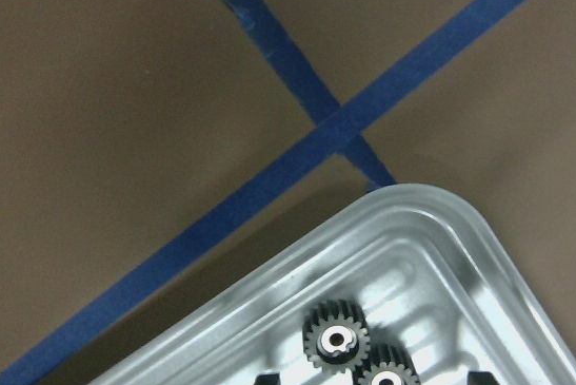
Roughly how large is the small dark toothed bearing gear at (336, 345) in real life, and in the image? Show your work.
True size ≈ 2.2 cm
Edges: (336, 301), (336, 371)
Size in the image = 371 - 301 = 70 px
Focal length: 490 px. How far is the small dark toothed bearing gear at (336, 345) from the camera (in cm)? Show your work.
Depth = focal length * true size / size in the image = 490 * 2.2 / 70 = 15.4 cm
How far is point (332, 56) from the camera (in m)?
0.15
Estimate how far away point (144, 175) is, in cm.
15.6
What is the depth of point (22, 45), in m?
0.15
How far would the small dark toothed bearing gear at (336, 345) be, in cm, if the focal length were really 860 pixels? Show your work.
Depth = focal length * true size / size in the image = 860 * 2.2 / 70 = 27.0 cm
